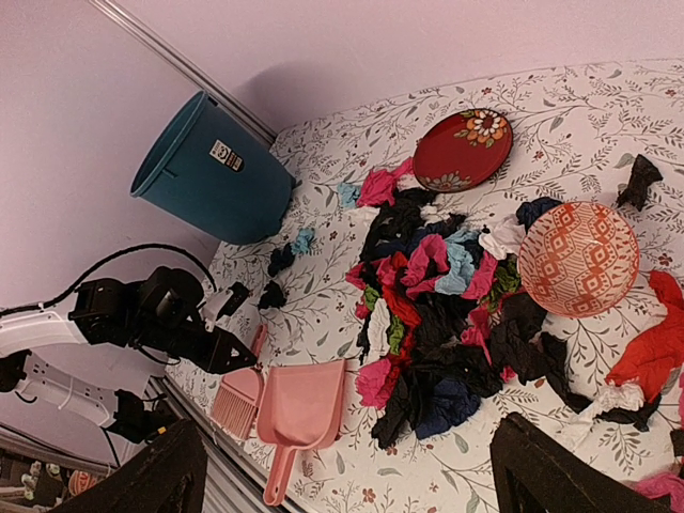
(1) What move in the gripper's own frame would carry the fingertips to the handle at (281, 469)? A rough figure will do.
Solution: 8 cm to the left, 33 cm down, 19 cm forward
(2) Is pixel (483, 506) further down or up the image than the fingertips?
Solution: down
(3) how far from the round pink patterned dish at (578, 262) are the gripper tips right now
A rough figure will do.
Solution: 33 cm
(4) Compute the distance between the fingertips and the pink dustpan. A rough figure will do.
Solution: 41 cm
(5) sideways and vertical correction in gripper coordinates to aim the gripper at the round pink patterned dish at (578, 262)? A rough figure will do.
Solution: 24 cm to the right, 6 cm down
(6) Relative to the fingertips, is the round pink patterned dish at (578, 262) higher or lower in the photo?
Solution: higher
